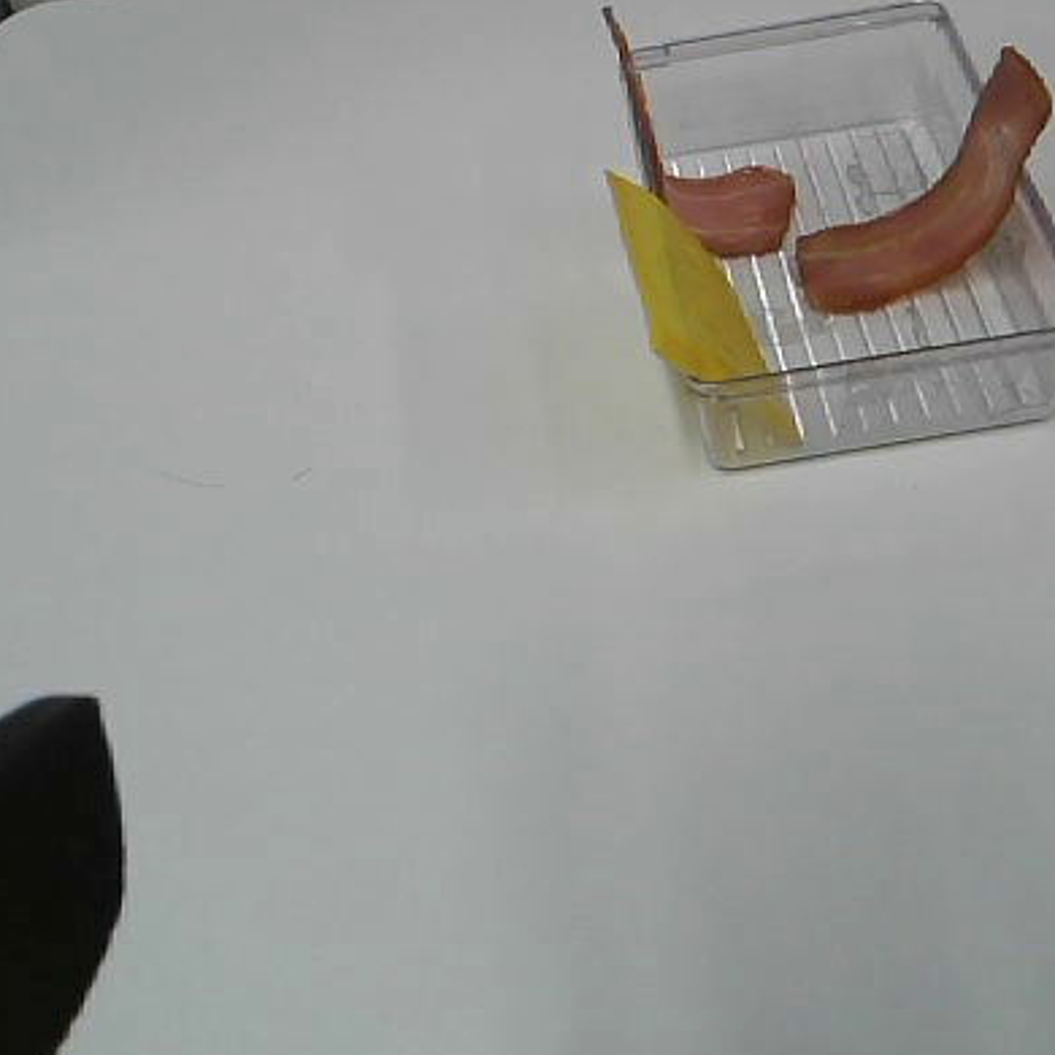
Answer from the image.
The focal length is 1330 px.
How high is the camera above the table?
35.8cm
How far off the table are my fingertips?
24.6cm
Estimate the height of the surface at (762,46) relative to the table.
4.4cm
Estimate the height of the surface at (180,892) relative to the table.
0.0cm
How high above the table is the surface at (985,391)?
1.7cm
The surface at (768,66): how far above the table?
3.4cm
